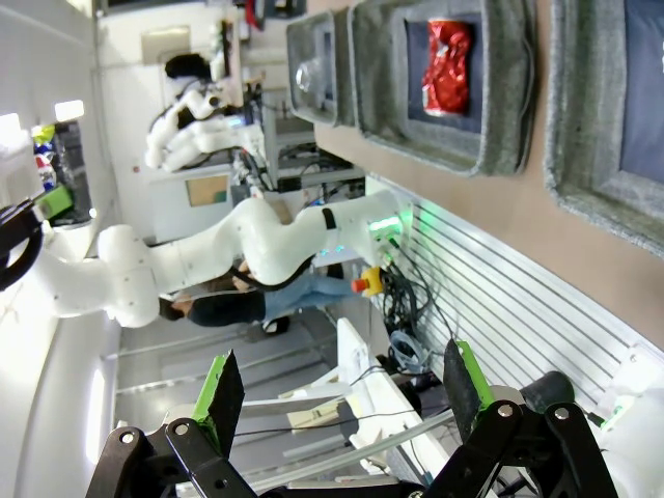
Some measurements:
I want the one farther from the camera, the point at (620, 52) or the point at (449, 177).
point at (449, 177)
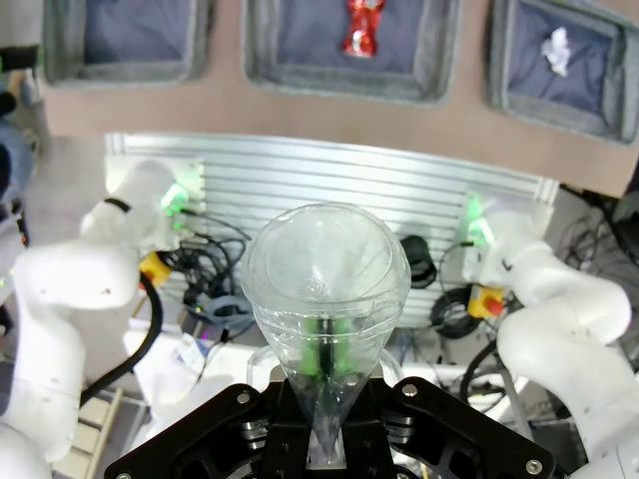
I want the one farther from the camera, the point at (211, 137) or the point at (554, 379).
point at (211, 137)
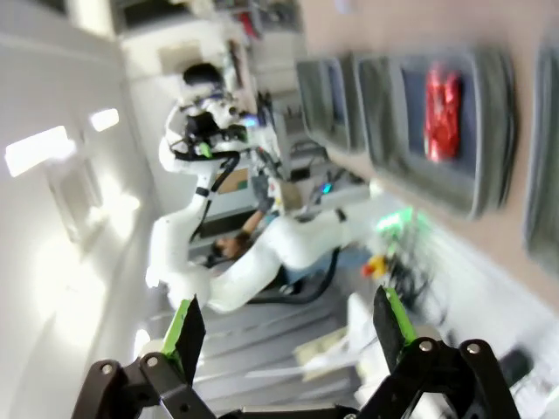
I want the one farther from the camera, the point at (233, 74) or the point at (159, 19).
point at (159, 19)
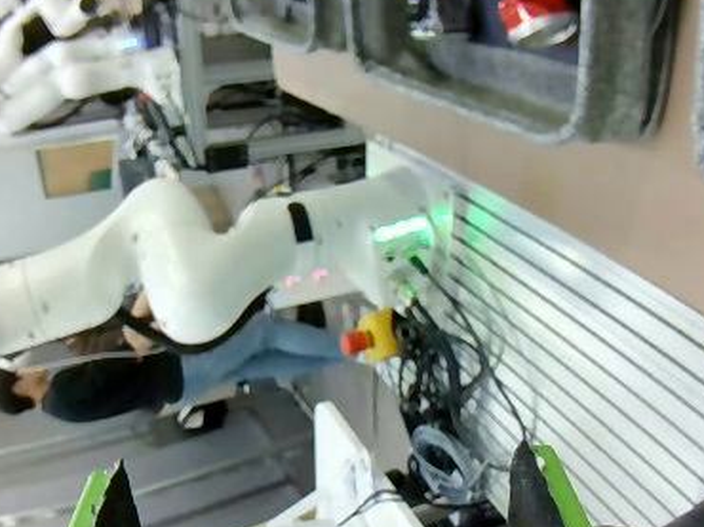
I want the one farther from the camera, the point at (27, 461) or the point at (634, 56).
point at (27, 461)
